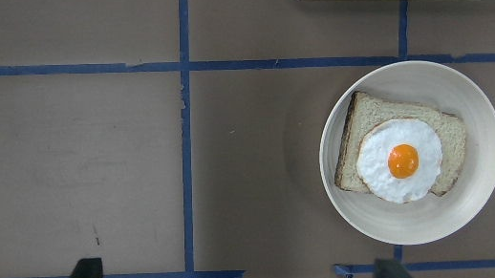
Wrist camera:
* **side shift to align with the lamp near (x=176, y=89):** Not in view
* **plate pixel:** (x=413, y=225)
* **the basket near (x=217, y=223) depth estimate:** Not in this picture
